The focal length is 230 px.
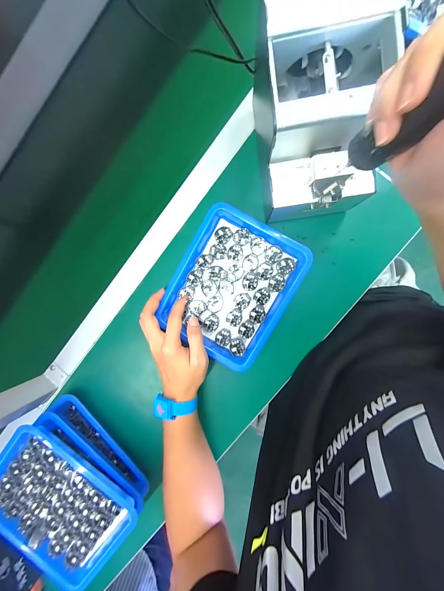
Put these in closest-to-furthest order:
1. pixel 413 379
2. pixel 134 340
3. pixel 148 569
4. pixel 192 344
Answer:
1. pixel 413 379
2. pixel 192 344
3. pixel 134 340
4. pixel 148 569

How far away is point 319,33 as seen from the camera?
21.9 cm

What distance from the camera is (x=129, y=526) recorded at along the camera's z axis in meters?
0.323

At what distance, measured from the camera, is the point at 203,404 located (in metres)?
0.392

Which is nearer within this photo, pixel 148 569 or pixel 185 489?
pixel 185 489

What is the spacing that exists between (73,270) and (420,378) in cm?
52.0

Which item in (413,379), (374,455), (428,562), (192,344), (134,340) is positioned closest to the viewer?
(428,562)

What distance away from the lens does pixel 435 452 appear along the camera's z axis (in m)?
0.147

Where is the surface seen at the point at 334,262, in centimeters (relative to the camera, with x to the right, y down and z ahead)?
(17.6, -5.1, 35.8)

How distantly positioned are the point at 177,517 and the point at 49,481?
20.1 centimetres

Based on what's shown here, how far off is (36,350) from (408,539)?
58.3cm

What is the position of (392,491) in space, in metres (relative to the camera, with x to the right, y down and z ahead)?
(0.113, 0.130, 0.152)

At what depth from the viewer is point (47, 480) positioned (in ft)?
1.144

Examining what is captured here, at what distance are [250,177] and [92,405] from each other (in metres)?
0.500

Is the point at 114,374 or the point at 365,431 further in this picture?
the point at 114,374

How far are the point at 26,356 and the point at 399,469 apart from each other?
0.573 meters

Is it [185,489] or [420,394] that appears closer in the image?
[420,394]

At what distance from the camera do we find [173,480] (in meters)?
0.352

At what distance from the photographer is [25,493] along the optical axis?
353mm

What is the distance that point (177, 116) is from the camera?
0.375 meters

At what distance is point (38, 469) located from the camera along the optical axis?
350 mm

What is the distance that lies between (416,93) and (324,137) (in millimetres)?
161

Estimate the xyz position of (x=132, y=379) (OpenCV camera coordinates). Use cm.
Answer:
(-17.4, 16.4, 44.7)
